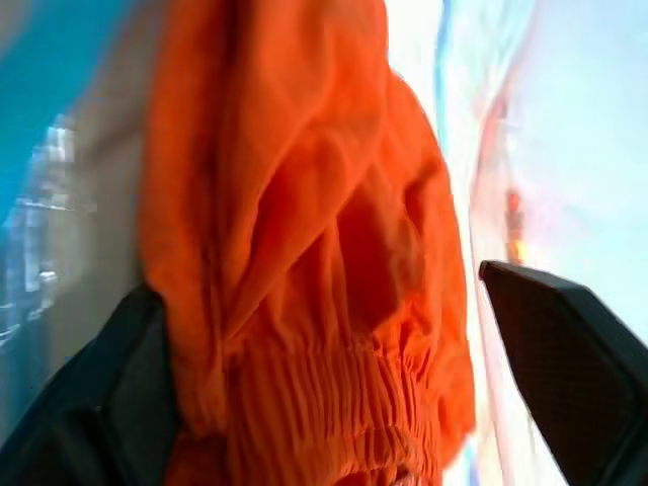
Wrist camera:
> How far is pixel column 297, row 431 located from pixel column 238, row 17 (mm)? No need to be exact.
85 mm
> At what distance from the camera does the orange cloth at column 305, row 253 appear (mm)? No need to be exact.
91 mm
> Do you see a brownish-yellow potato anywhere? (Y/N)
N
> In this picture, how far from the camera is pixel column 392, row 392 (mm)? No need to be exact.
91 mm
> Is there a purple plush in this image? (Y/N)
N
